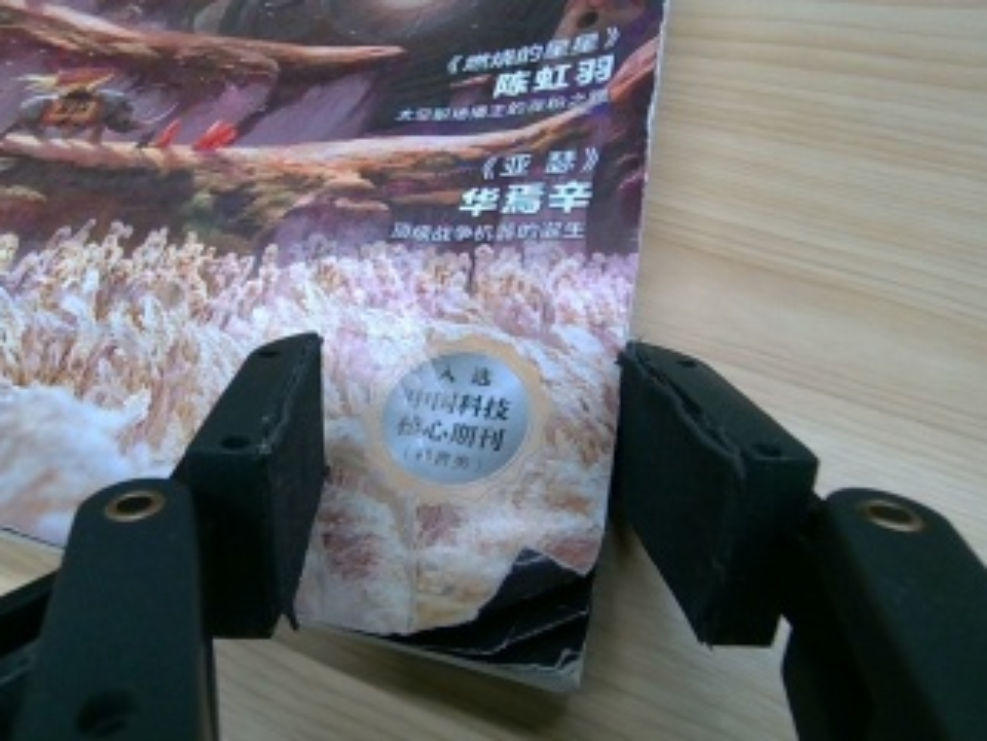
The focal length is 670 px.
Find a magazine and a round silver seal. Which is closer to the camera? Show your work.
Magazine: at (168, 180), depth: about 15.6 cm
Round silver seal: at (454, 418), depth: about 10.0 cm
Compare the depths: 10.0 < 15.6
Closer to the camera: round silver seal
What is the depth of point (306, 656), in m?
0.109
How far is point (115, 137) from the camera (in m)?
0.169
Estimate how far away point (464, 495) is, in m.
0.094
